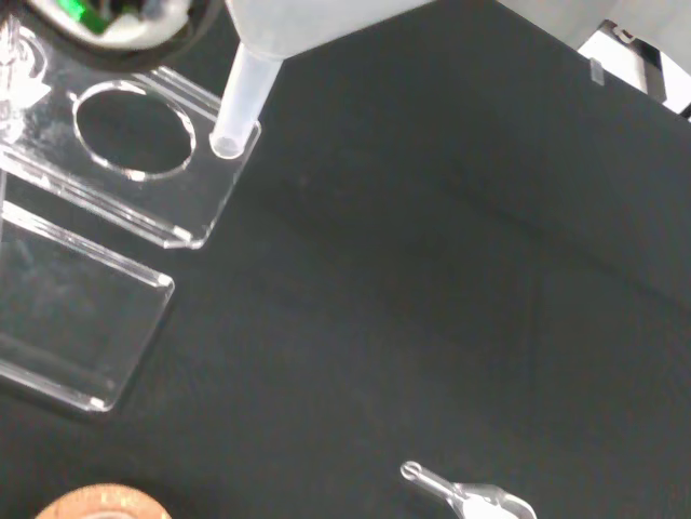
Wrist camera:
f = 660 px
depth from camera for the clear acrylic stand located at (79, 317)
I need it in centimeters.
It's about 39.7 centimetres away.

